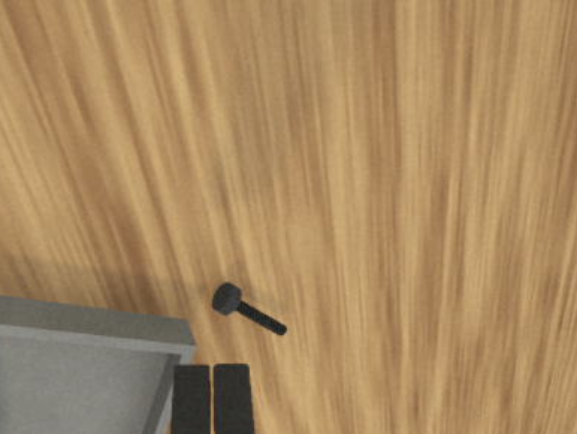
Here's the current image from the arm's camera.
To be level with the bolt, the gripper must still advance 3 centimeters.
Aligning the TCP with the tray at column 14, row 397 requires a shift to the left.
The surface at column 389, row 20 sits 10 centimeters from the gripper's fingertips.
